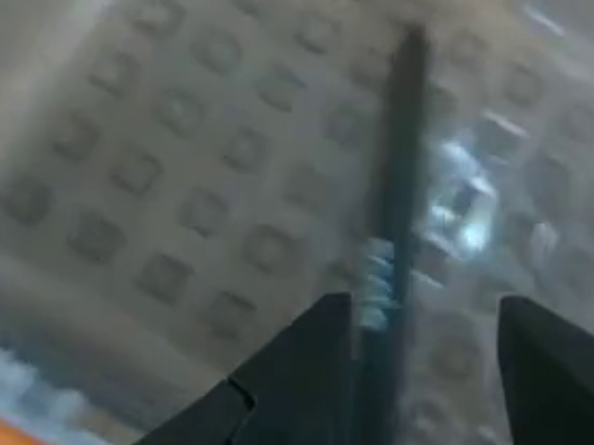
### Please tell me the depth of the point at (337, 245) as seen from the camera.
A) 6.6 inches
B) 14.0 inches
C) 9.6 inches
A) 6.6 inches

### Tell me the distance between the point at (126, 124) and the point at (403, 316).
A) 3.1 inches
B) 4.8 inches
A) 3.1 inches

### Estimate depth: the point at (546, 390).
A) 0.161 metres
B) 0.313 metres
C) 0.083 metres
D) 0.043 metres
C) 0.083 metres

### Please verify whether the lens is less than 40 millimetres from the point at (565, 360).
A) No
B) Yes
A) No

